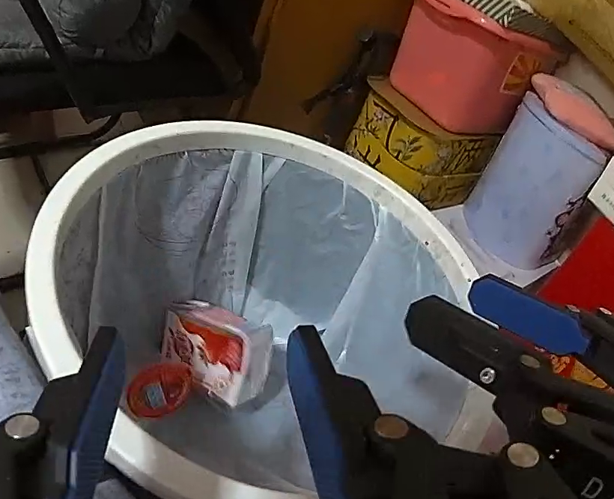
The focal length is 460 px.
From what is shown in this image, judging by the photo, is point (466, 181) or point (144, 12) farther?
point (466, 181)

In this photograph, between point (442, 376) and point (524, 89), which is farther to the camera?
point (524, 89)

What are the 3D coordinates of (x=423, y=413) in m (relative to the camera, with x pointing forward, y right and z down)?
(0.230, 0.065, 0.086)

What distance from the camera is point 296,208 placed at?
329 mm

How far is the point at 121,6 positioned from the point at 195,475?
51.7cm

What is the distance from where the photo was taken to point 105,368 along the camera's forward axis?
94 mm

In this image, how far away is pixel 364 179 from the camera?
0.307 metres

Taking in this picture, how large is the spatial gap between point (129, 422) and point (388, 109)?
2.343 ft

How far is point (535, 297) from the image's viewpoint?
0.180m

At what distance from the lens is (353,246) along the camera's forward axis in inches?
12.88

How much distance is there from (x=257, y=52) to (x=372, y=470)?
0.678 meters

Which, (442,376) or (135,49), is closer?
(442,376)

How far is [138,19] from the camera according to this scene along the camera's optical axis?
1.631 feet

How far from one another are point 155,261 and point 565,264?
656mm

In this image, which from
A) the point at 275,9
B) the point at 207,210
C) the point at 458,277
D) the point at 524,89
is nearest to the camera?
the point at 458,277

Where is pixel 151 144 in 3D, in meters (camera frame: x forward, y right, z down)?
(0.249, -0.088, -0.060)

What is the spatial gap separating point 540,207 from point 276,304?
52.7 cm

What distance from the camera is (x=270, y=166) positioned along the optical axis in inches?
12.15

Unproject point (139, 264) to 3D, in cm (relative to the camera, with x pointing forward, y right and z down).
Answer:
(28.2, -10.7, 1.1)

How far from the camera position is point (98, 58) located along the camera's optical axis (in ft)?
1.582

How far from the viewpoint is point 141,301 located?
29.3cm

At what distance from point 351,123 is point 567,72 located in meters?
0.460

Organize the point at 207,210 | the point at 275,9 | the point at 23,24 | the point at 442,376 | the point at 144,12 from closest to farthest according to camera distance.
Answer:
1. the point at 442,376
2. the point at 207,210
3. the point at 23,24
4. the point at 144,12
5. the point at 275,9
